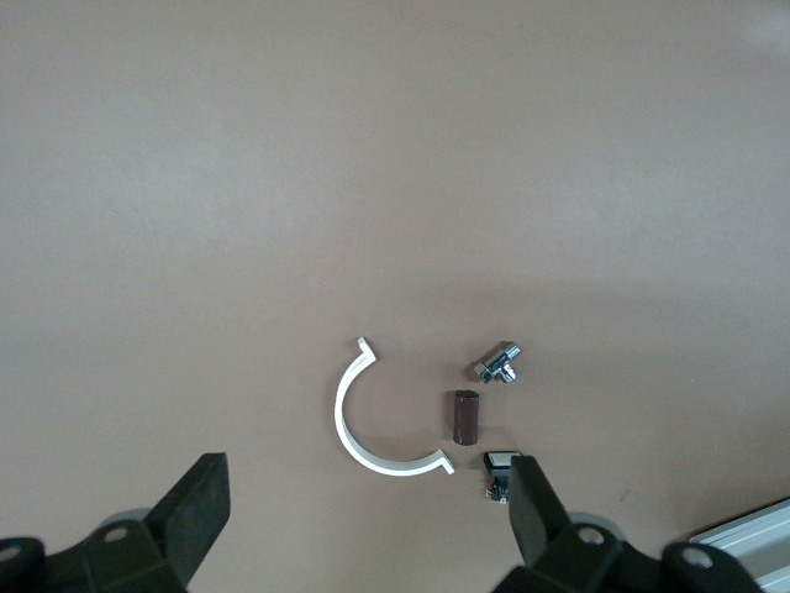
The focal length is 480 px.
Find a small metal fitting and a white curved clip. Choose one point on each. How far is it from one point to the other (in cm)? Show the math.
Small metal fitting: at (495, 367), depth ≈ 57.2 cm
White curved clip: at (437, 460), depth ≈ 58.5 cm
Difference across the image ≈ 13.4 cm
Depth difference = 58.5 - 57.2 = 1.3 cm
Distance = sqrt(difference across the image^2 + depth difference^2) = sqrt(13.4^2 + 1.3^2) = 13.5 cm
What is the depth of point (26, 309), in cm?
53.6
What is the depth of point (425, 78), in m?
0.536
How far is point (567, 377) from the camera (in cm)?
60.1
